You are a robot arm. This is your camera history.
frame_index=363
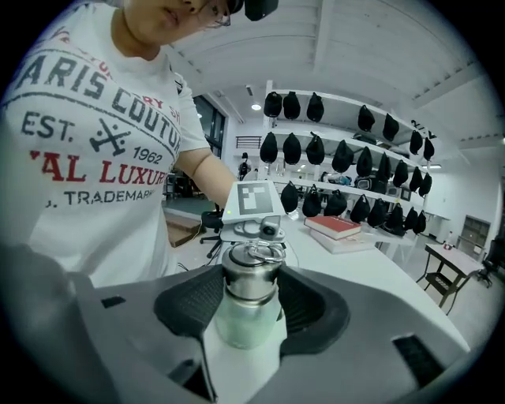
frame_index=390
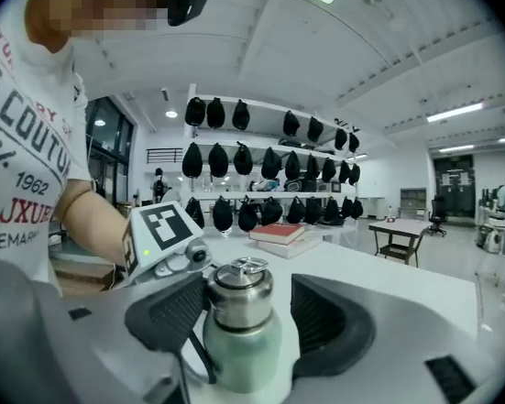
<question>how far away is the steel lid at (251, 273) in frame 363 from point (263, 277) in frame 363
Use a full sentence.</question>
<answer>The estimated distance from the steel lid at (251, 273) in frame 363 to point (263, 277) in frame 363 is 1.0 cm.</answer>
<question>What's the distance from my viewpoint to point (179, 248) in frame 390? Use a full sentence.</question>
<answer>Judging by eye, point (179, 248) in frame 390 is 13.2 cm from the camera.</answer>
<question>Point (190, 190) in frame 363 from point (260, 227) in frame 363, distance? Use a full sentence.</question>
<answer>Point (260, 227) in frame 363 lies at a distance from point (190, 190) in frame 363 of about 465.1 cm.</answer>
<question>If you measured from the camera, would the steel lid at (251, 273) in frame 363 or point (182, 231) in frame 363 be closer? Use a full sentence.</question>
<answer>Of the steel lid at (251, 273) in frame 363 and point (182, 231) in frame 363, the lower depth value goes to the steel lid at (251, 273) in frame 363.</answer>
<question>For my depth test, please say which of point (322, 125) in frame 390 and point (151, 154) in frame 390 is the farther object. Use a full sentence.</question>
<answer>In terms of distance to the camera, between point (322, 125) in frame 390 and point (151, 154) in frame 390 the larger belongs to point (151, 154) in frame 390.</answer>
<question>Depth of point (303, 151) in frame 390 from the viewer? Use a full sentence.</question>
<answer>The camera is separated from point (303, 151) in frame 390 by 125.0 cm.</answer>
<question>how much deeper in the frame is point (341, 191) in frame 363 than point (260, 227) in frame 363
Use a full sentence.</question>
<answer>Measured from the camera, point (341, 191) in frame 363 sits behind point (260, 227) in frame 363 by 72.2 cm.</answer>
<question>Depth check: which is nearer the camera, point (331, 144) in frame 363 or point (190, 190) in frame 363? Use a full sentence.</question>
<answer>Of point (331, 144) in frame 363 and point (190, 190) in frame 363, the lower depth value goes to point (331, 144) in frame 363.</answer>
